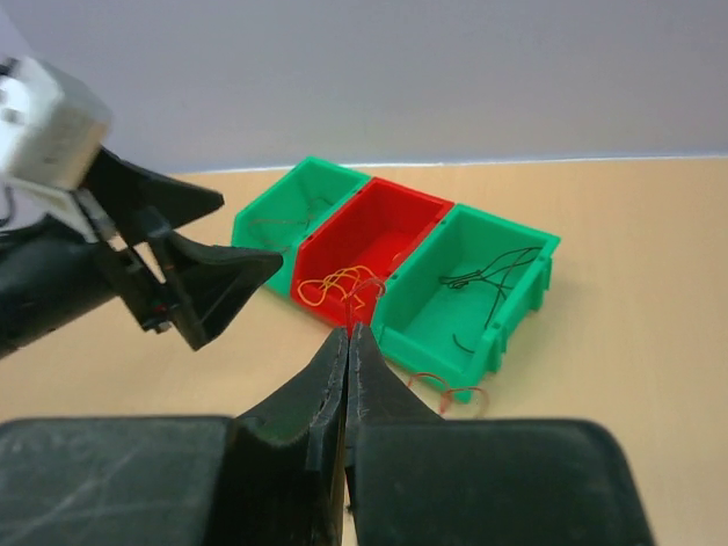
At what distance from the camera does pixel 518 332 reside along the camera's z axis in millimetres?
471

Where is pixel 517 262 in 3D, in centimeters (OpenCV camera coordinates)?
(16.1, -1.1, 47.9)

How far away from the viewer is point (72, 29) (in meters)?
0.692

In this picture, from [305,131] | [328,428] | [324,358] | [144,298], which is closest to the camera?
[328,428]

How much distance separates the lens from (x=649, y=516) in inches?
13.33

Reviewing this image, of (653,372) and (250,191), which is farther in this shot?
(250,191)

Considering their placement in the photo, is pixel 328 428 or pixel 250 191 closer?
pixel 328 428

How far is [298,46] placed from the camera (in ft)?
2.046

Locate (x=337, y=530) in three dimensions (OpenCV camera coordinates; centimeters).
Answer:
(-0.4, 3.9, 6.9)

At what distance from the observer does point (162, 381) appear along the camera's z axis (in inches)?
20.76

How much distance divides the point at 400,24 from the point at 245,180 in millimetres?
363

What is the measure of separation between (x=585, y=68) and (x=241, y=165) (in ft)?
1.824

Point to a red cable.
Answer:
(349, 307)

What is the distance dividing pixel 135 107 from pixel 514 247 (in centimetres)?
67.1

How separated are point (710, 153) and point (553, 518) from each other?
2.386 feet

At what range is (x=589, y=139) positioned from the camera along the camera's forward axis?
61.6 centimetres

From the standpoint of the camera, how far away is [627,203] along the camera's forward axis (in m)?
0.559

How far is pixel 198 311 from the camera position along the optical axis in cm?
27.2
